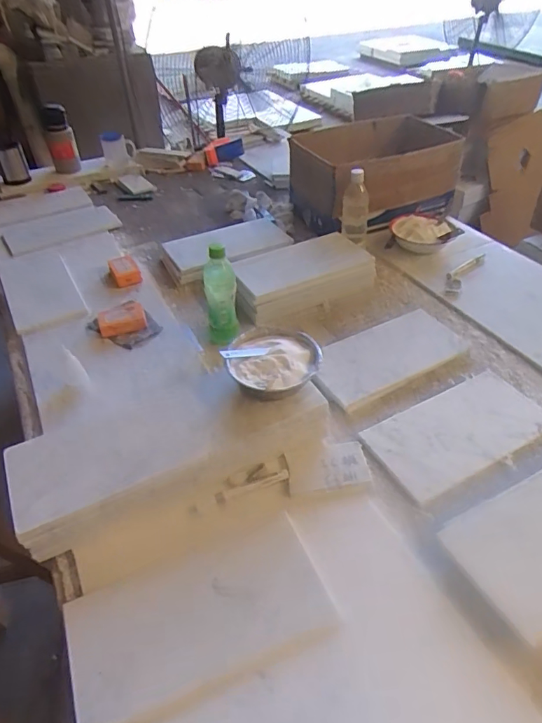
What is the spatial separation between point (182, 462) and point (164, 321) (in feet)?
1.594

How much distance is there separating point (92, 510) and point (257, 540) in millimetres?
223

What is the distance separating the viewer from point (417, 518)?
0.659m

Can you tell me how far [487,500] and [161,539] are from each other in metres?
0.457

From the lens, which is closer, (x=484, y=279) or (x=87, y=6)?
(x=484, y=279)

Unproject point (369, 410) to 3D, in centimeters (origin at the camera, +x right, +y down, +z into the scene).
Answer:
(17.1, 8.6, 84.1)

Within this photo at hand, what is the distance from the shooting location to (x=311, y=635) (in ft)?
1.842

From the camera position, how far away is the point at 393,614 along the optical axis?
561 millimetres

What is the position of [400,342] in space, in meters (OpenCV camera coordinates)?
(0.249, -0.036, 0.932)

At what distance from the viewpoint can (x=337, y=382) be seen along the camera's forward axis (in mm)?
863

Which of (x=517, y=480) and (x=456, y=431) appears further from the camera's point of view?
(x=456, y=431)

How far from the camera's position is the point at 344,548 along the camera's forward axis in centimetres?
63.4

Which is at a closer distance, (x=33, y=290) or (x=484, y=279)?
(x=484, y=279)

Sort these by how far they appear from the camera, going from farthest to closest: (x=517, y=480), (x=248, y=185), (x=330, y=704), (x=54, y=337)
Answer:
(x=248, y=185) → (x=54, y=337) → (x=517, y=480) → (x=330, y=704)

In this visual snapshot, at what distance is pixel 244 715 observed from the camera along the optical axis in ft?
1.688

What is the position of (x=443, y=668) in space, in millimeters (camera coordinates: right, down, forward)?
(183, 324, 511)

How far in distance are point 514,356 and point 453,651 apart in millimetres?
598

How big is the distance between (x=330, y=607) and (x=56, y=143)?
5.627ft

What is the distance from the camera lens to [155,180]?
5.725 feet

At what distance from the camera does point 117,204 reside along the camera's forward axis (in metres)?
1.587

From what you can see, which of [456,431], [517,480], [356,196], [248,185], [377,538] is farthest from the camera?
[248,185]

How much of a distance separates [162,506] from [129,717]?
237 millimetres

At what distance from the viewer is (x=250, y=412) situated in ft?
2.421
